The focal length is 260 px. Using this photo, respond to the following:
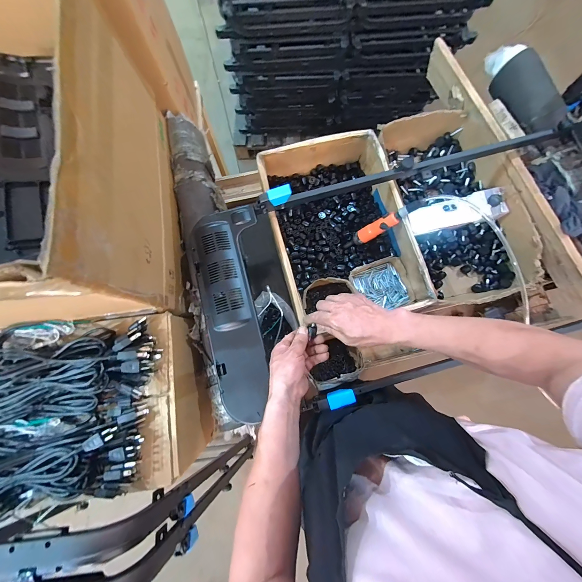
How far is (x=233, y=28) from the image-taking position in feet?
3.49

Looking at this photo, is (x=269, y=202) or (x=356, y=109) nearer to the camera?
(x=269, y=202)

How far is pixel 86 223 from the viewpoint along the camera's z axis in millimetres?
366

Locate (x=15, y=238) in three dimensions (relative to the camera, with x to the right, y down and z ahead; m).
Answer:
(-0.493, -0.094, 0.468)

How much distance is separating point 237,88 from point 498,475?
1.60 metres

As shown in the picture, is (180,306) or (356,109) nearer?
(180,306)

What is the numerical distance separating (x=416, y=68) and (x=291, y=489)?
2.15m

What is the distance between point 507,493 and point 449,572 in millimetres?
82

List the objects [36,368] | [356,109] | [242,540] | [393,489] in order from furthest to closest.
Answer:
[356,109], [36,368], [242,540], [393,489]

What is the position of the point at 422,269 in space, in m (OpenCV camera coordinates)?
(0.329, -0.054, 0.652)

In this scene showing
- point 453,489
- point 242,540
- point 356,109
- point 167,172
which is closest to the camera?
point 453,489

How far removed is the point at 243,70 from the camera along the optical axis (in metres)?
1.20

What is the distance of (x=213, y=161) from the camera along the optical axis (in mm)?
1314

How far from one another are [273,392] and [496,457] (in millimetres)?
302

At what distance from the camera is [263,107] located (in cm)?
146.5

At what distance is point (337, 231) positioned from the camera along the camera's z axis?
2.678 feet

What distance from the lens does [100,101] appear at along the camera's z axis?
1.448 ft

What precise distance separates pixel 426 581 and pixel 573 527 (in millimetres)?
116

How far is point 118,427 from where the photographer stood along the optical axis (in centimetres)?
51.1

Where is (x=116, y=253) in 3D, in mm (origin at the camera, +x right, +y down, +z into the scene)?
(-280, -61, 420)

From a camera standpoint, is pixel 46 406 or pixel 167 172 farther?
pixel 167 172

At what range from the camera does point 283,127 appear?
1546mm

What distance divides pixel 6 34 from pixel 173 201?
2.016ft
